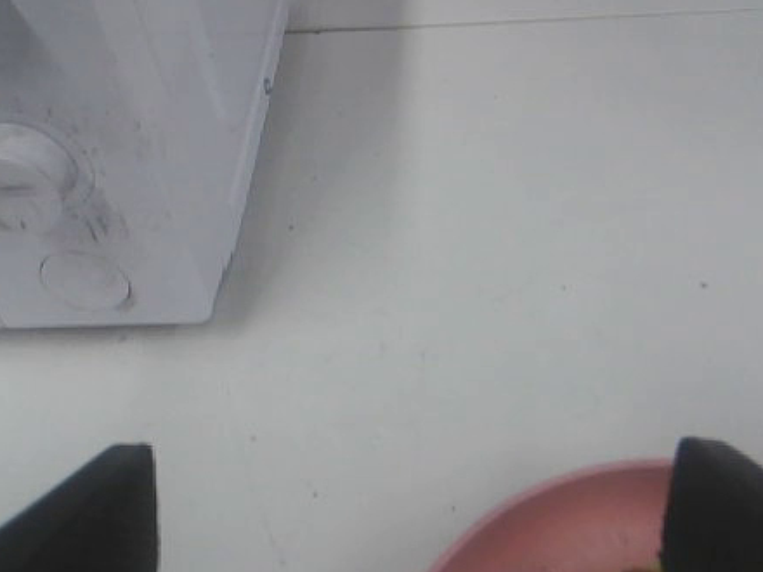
Q1. Scanning the gripper right-to-left across the camera view, does it line up with the round door button @ column 16, row 177 before or after crossing where it is now?
A1. After

Q2. Poking the round door button @ column 16, row 177 so it moves toward the image's vertical centre line: right or left side?
A2. Left

